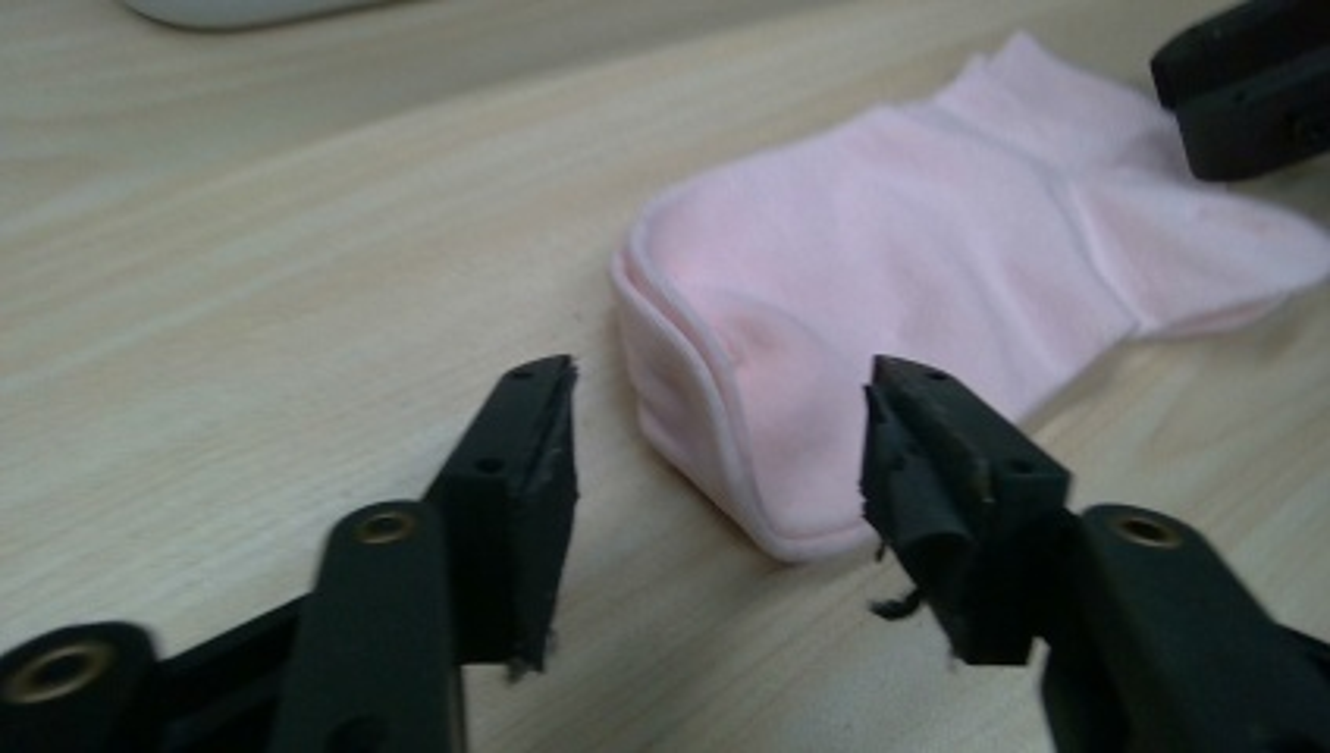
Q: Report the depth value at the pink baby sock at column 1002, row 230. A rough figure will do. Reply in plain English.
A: The z-distance from the camera to the pink baby sock at column 1002, row 230 is 6 inches.
